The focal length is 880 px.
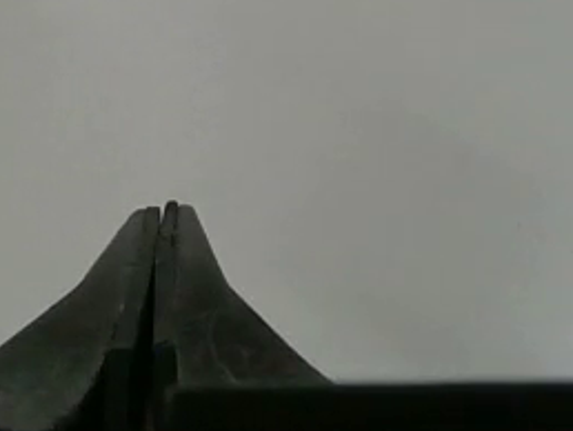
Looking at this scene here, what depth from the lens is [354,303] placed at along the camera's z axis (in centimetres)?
34.6

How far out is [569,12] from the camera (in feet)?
1.220

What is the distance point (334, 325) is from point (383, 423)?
1.025 ft

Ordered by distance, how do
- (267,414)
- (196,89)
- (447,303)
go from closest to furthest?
(267,414) < (447,303) < (196,89)

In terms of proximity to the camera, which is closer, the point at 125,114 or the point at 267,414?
the point at 267,414

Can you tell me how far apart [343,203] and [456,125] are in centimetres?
5.6

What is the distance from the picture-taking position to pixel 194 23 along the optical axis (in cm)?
40.8

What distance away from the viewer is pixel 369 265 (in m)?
0.350

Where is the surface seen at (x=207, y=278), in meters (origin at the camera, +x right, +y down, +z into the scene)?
(-0.010, 0.008, 0.110)

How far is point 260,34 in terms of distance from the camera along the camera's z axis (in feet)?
1.307

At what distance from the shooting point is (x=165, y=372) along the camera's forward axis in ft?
0.268

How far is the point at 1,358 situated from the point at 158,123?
1.026 feet

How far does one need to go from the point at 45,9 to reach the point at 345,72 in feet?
0.526

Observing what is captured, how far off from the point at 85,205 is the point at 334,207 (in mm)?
110

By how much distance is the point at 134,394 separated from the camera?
7.9cm

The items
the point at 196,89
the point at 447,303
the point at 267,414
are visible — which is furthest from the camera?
the point at 196,89

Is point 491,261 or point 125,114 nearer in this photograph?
point 491,261

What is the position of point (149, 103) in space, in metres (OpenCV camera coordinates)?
(-0.063, -0.051, 0.397)

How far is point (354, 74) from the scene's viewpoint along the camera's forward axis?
381mm

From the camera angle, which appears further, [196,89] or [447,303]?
[196,89]

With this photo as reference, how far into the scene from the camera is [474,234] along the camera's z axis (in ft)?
1.137

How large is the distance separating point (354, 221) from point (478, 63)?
8.6 centimetres

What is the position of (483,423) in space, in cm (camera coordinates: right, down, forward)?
(0.7, 0.8, 3.5)
